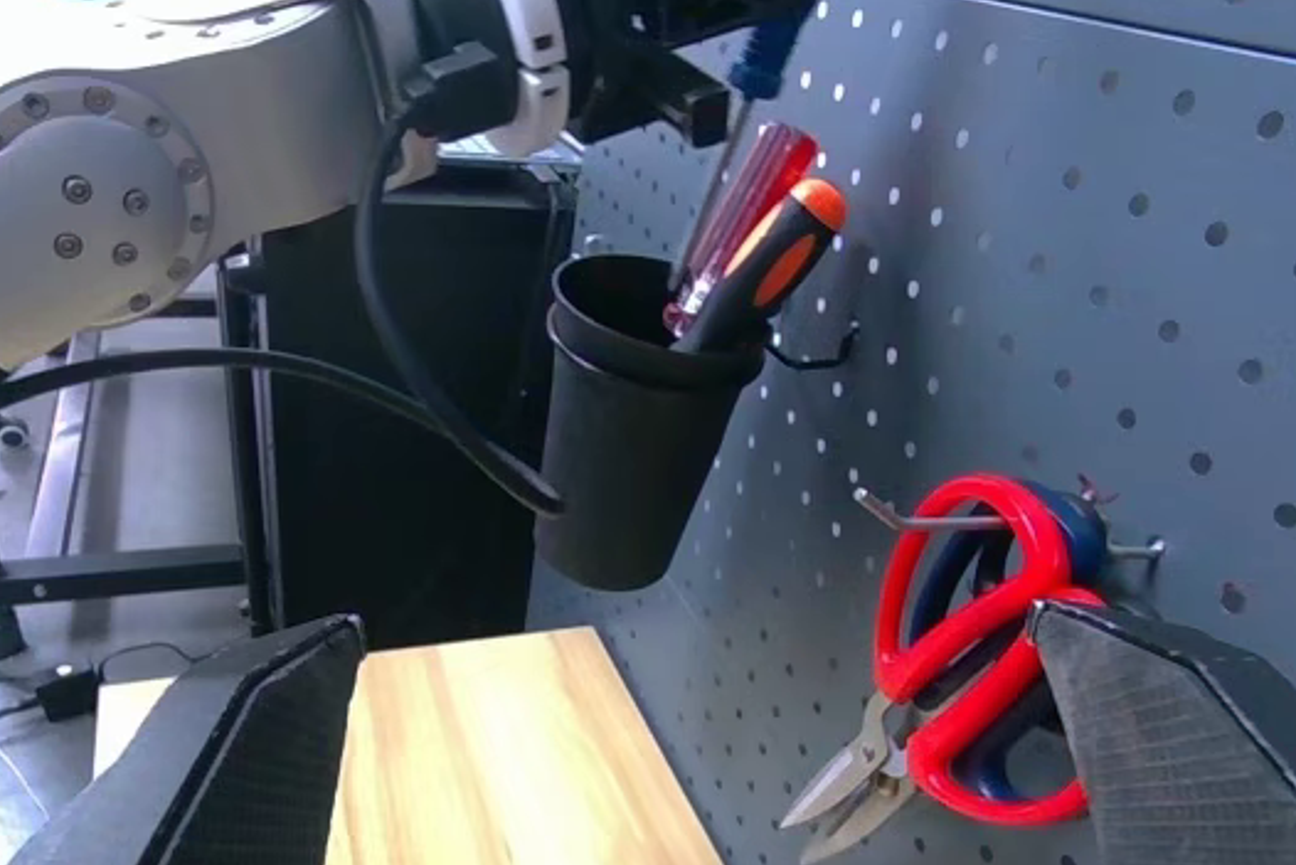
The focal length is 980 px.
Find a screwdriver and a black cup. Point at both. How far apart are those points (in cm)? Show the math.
Screwdriver: pixel (789, 240), depth ≈ 30.6 cm
Black cup: pixel (636, 425), depth ≈ 32.8 cm
Difference in the image plane ≈ 7.3 cm
Depth difference = 32.8 − 30.6 = 2.2 cm
Distance = √(difference in the image plane² + depth difference²) = √(7.3² + 2.2²) = 7.6 cm
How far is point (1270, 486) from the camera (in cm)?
20.6
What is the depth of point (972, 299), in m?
0.283
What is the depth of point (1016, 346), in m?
0.269
